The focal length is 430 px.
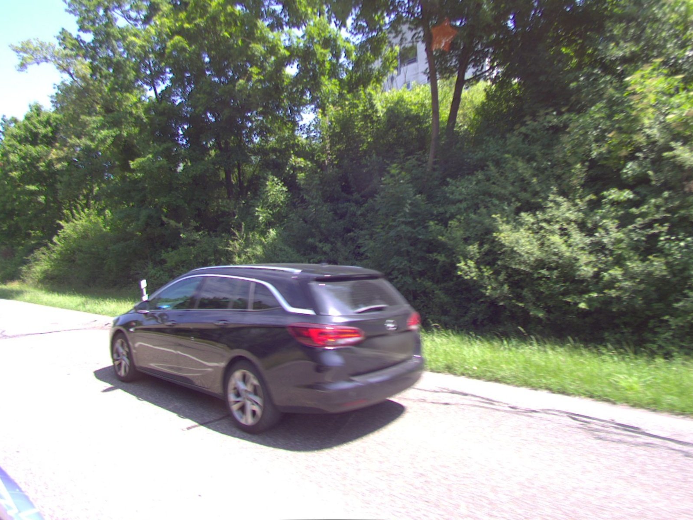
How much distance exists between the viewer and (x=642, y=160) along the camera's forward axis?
8492mm

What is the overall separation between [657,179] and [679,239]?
118 cm

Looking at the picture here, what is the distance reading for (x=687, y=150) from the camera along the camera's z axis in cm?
692

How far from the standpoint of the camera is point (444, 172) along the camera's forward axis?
12.3 m

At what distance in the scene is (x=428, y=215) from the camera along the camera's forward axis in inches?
396

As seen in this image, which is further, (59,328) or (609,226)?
(59,328)

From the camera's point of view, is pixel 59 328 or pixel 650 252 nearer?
pixel 650 252

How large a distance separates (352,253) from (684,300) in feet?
27.5

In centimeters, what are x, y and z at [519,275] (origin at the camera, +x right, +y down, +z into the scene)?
(358, 32, 901)

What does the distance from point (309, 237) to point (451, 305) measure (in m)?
11.8

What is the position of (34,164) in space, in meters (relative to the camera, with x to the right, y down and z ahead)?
(-24.84, -7.42, 33.77)

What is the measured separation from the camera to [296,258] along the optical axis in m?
14.2

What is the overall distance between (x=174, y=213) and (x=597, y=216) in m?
20.0

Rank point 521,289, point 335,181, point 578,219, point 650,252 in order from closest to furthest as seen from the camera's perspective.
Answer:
point 650,252 → point 578,219 → point 521,289 → point 335,181

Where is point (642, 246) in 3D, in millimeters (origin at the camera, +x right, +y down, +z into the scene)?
(4707, -214, 6989)

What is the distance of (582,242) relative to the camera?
7421 mm

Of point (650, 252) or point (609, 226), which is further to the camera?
point (609, 226)

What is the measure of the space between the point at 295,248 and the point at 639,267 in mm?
10057

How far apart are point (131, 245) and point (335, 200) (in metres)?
13.9

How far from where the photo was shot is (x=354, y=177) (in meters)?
15.4

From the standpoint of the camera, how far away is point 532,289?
8.13 metres

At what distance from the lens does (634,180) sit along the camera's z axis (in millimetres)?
8620

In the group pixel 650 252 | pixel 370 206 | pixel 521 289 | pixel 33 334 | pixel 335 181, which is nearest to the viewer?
pixel 650 252
